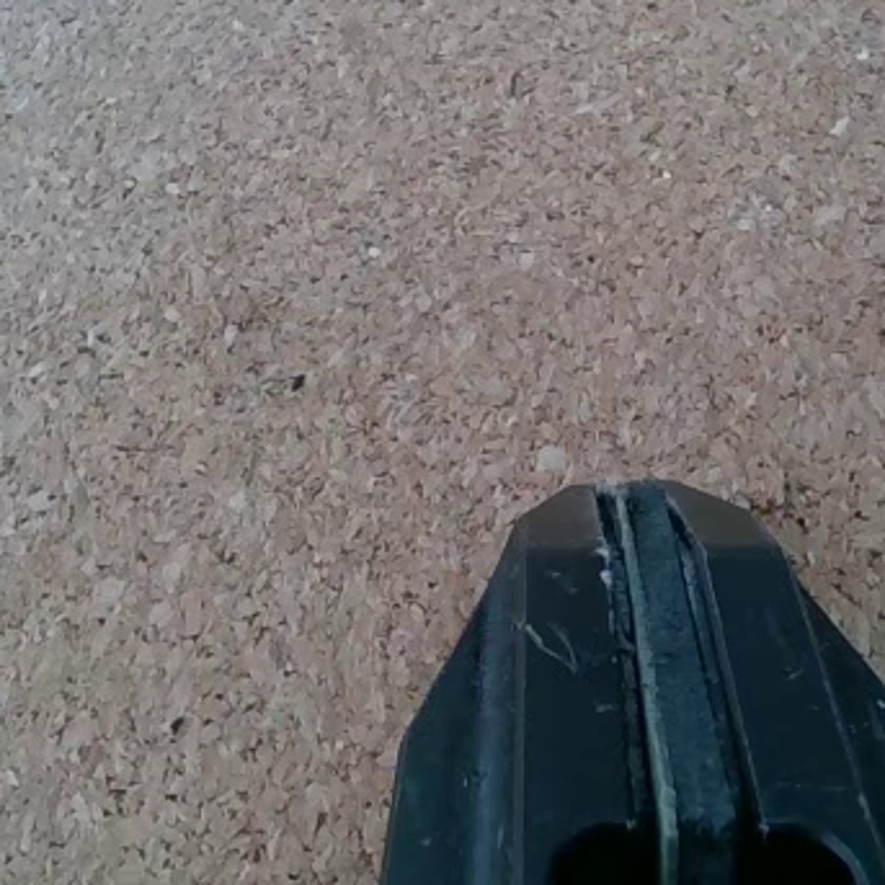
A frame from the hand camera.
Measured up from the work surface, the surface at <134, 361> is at 0.0 in.
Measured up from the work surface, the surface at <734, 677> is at 1.3 in.
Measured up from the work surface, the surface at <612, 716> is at 1.3 in.
